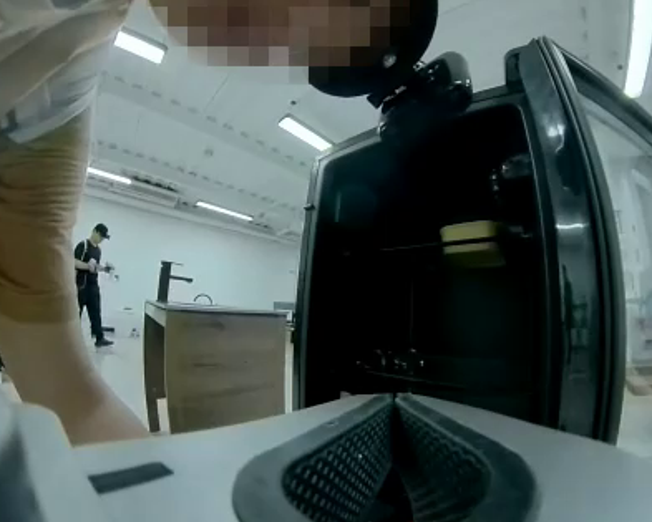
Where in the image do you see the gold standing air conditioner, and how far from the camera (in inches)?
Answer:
The camera can't see the gold standing air conditioner from here.
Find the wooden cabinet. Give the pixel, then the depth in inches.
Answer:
[218, 365], 36 inches
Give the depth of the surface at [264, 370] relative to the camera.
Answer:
40 inches
